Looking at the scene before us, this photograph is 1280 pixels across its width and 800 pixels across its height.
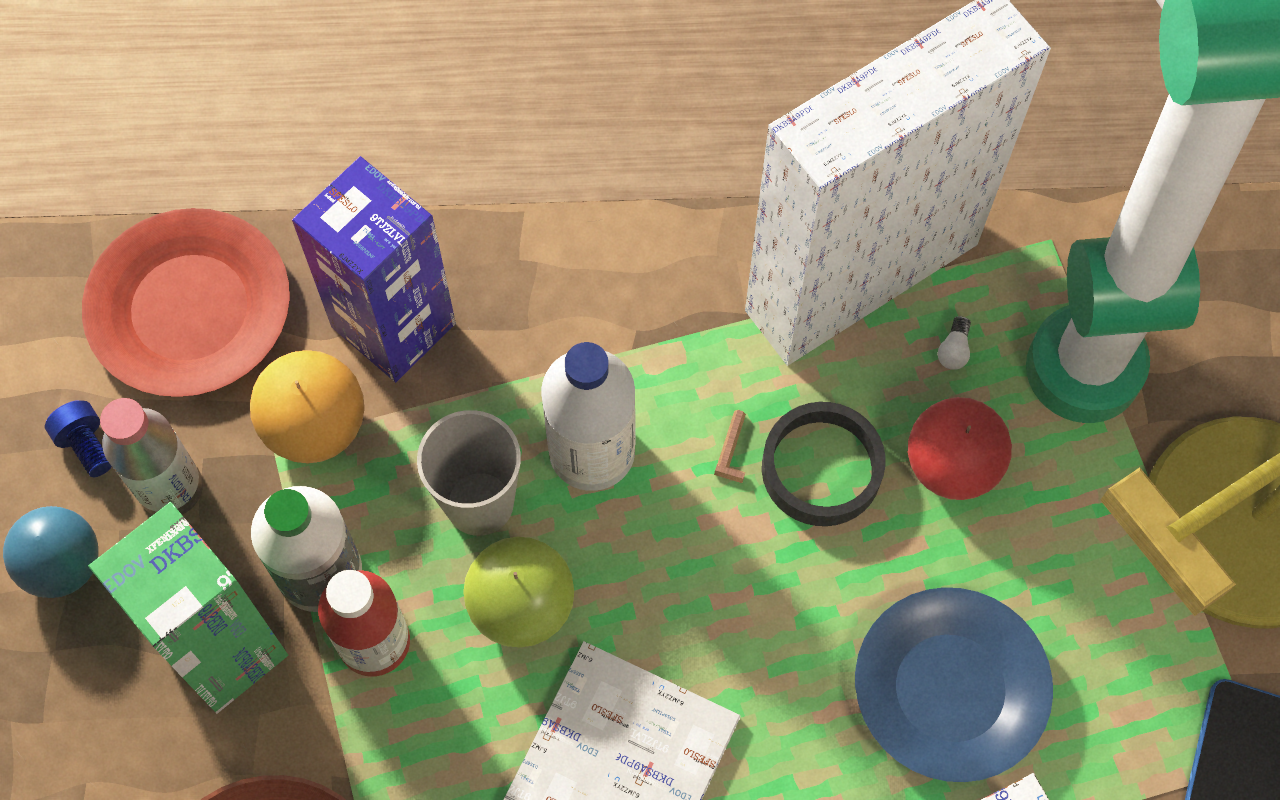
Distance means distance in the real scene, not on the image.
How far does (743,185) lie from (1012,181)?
322 millimetres

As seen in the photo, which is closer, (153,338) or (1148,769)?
(1148,769)

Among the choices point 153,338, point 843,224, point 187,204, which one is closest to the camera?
point 843,224

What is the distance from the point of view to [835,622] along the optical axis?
1.40 meters

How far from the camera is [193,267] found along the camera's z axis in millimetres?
1505

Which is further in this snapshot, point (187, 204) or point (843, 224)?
point (187, 204)

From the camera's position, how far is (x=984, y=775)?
4.398ft

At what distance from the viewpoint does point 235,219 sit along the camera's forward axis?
1507 millimetres

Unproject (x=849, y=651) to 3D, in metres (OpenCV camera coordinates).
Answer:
(0.154, 0.184, 1.393)

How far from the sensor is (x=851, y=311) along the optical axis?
145.9 cm

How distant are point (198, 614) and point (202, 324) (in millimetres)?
346

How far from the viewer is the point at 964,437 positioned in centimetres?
138.0

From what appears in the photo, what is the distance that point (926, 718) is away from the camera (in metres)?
1.37

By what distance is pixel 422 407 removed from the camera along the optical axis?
4.803ft

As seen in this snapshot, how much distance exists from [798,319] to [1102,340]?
0.22 meters

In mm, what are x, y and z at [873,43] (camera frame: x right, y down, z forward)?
(288, -439, 2340)

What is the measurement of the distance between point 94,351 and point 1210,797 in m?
0.89
